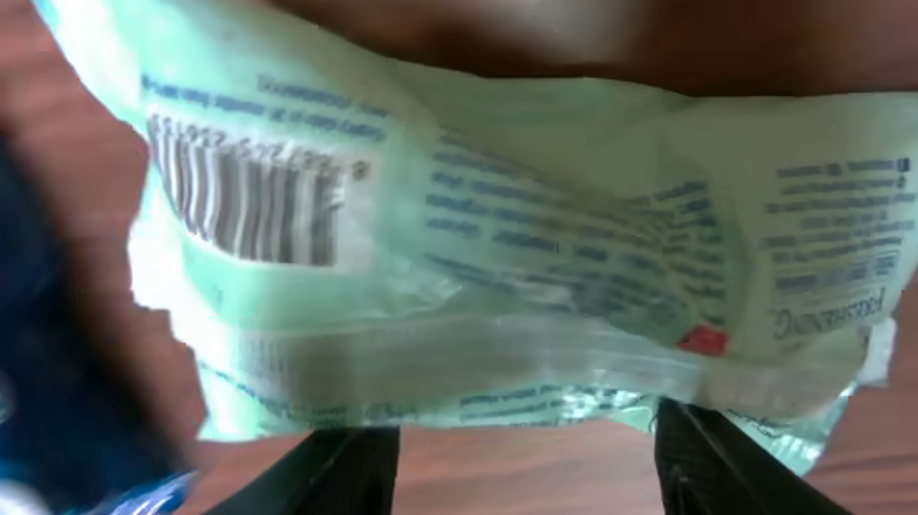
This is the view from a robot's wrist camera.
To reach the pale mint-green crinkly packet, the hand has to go right.
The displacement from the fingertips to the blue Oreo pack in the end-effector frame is 0.118 m left, 0.049 m down and 0.031 m forward.
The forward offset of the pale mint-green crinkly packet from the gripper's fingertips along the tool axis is 0.008 m.
